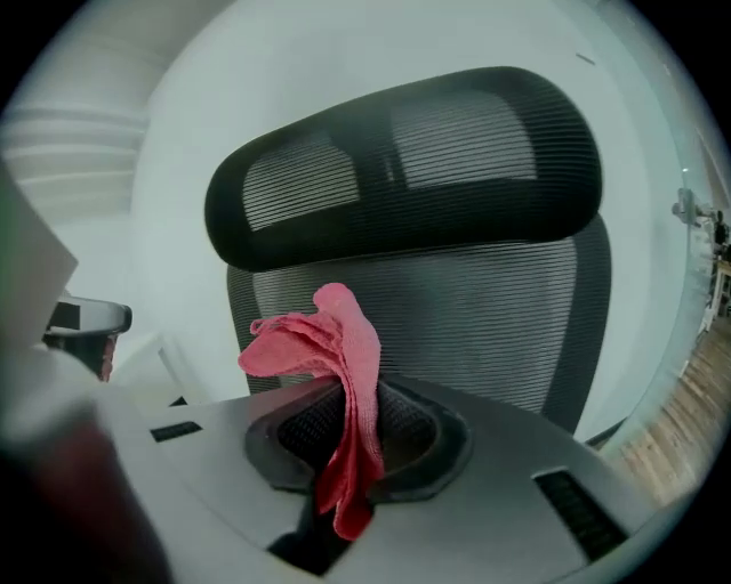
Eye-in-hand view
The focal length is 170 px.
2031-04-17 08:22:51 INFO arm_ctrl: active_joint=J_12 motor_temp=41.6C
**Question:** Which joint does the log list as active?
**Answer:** J_12

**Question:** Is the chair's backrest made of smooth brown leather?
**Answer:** No, the backrest is dark mesh.

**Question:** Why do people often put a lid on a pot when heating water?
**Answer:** A lid traps heat and steam, so the water boils sooner.

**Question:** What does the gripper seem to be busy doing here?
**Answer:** Picking up or moving a cloth

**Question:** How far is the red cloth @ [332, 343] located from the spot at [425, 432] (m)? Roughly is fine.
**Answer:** 0.06 m

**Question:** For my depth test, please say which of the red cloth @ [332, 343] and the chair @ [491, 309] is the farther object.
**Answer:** the chair

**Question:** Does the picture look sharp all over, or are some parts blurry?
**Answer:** The left edge and lower left corner are blurry, while the middle is fairly clear.

